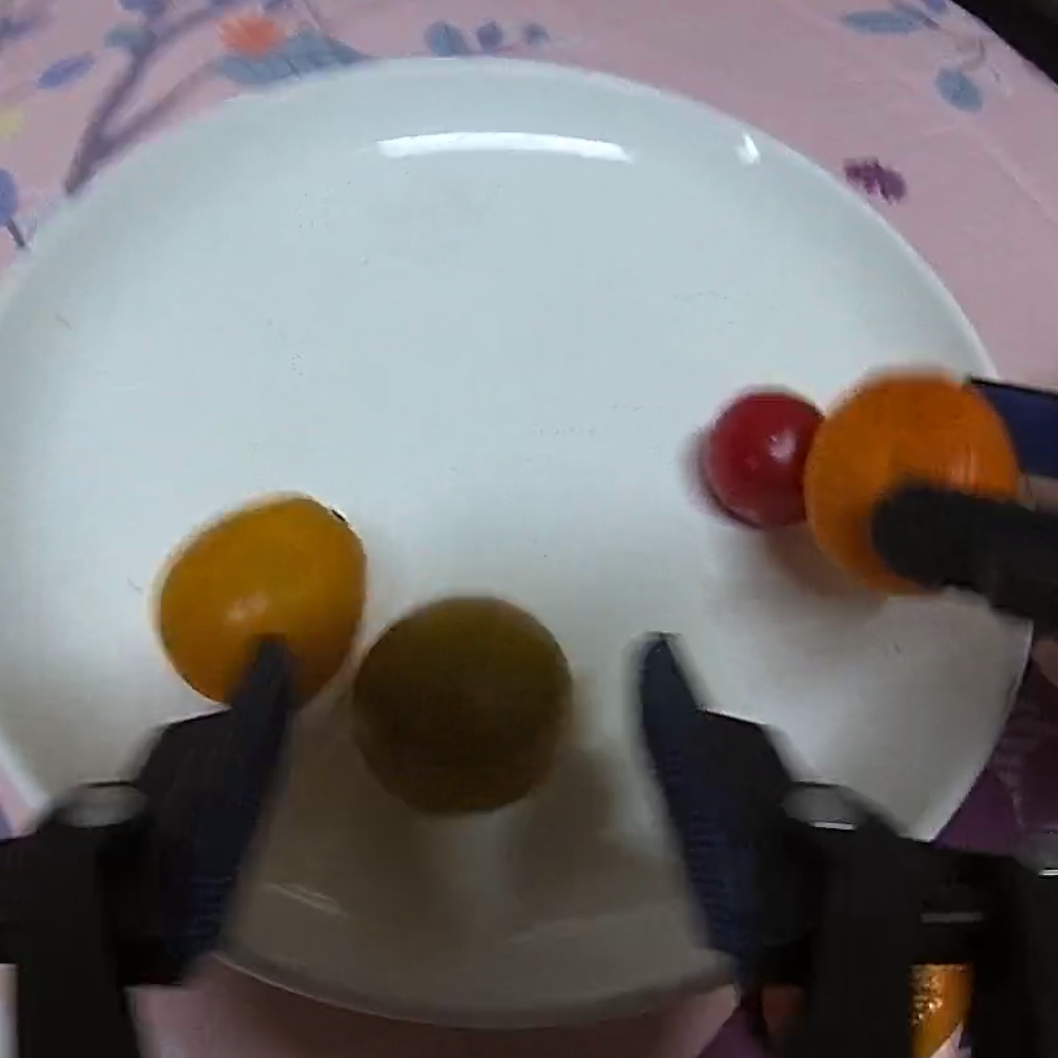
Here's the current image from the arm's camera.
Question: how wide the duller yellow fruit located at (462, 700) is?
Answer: 3.8 centimeters

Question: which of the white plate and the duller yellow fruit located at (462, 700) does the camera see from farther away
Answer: the white plate

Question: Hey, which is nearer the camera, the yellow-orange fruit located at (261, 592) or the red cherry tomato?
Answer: the yellow-orange fruit

